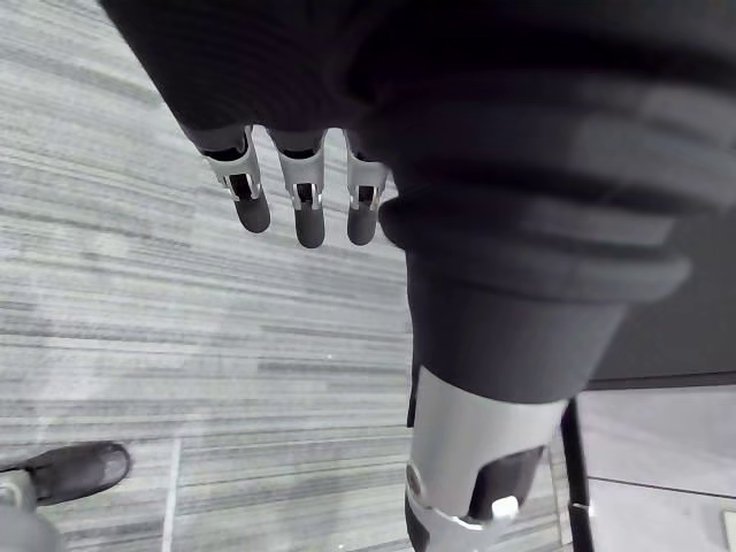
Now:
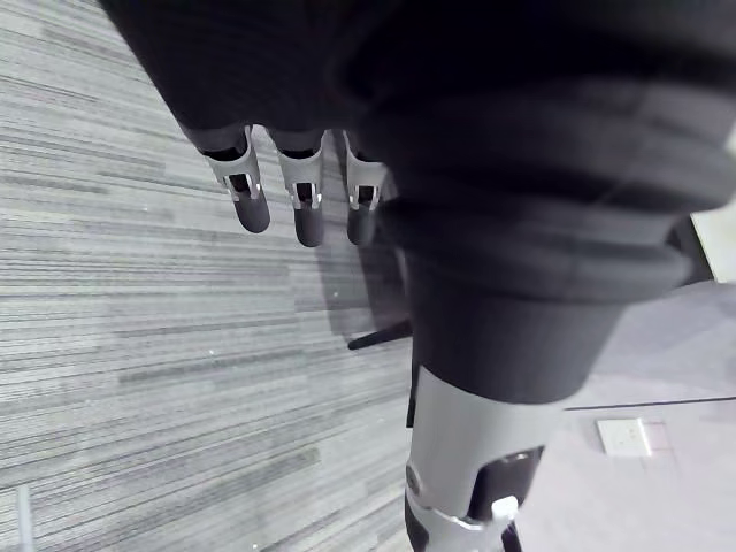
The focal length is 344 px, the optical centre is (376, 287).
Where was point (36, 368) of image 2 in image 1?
[204, 344]
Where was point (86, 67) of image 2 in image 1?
hidden
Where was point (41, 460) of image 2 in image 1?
[194, 421]
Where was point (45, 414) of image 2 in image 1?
[203, 384]
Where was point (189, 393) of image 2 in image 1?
[307, 389]
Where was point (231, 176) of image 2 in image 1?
on the gripper
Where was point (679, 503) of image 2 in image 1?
out of view
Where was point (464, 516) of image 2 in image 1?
on the gripper
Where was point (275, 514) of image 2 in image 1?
[360, 522]
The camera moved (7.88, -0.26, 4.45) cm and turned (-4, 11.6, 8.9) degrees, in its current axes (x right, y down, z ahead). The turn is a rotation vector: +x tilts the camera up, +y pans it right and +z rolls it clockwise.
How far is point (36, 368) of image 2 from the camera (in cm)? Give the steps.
Match in image 1: (204, 344)
Lens distortion: small
Without the rotation = (204, 344) rotated by (4, -11.6, -8.9) degrees = (120, 360)
Shift in x = 120 - 36 = 84 px
Pixels from centre = 120 - 376 = -256 px
Depth = (focal length * move right - pixels from centre * move ahead) / shift = (344 * 7.88 - (-256) * 4.45) / 84 = (2710.72 - (-1139.2)) / 84 = 3849.92 / 84 = 45.8 cm
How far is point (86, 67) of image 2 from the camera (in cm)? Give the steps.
Match in image 1: hidden, so can't triangulate
Estimated depth ~ 59.7 cm
